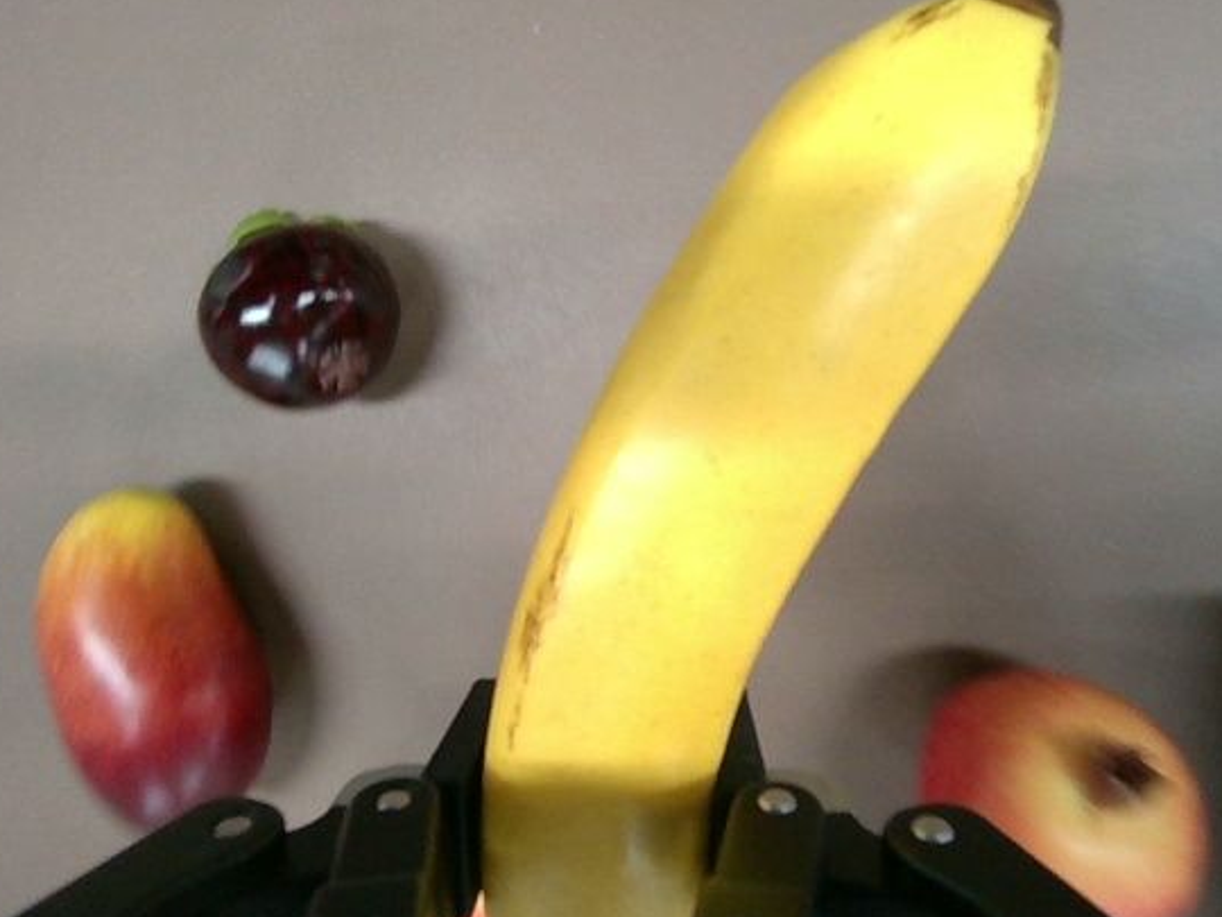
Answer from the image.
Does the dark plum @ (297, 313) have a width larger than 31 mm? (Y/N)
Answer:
Y
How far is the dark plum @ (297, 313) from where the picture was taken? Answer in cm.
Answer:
approximately 26.2 cm
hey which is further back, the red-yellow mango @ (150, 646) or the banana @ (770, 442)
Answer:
the red-yellow mango
